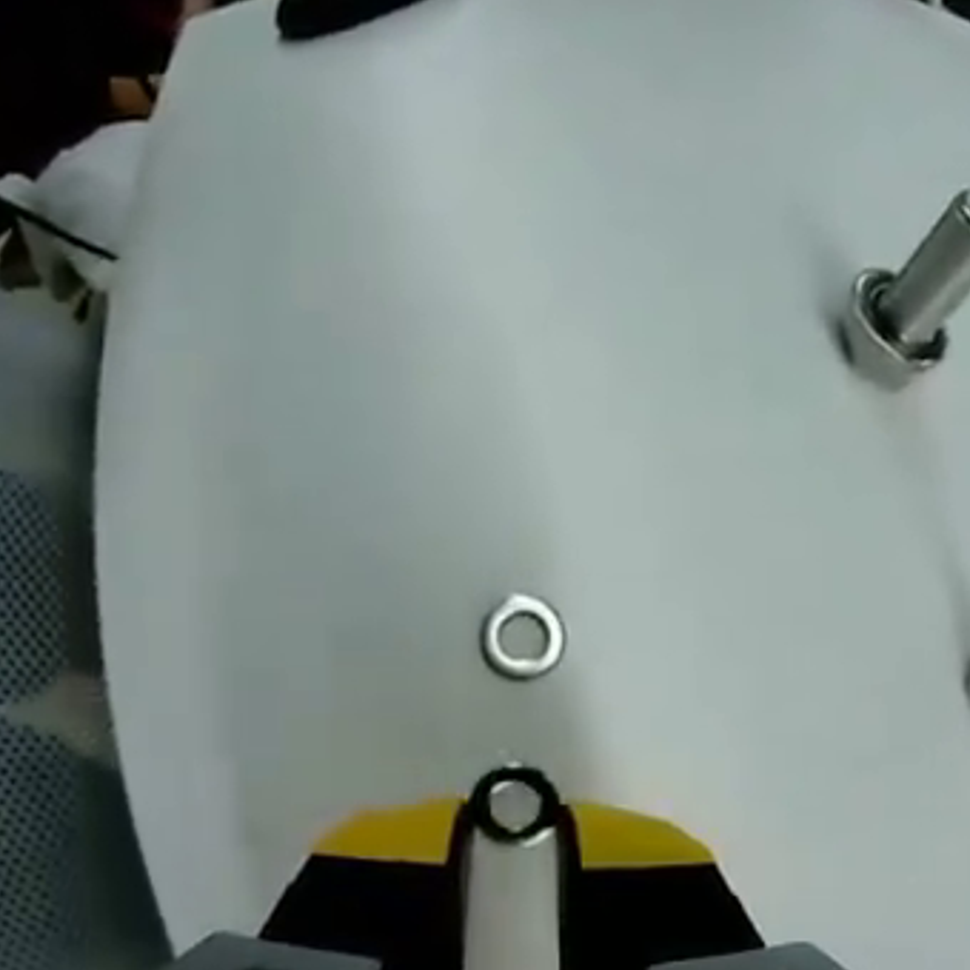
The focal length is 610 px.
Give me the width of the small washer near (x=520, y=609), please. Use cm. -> 2 centimeters.
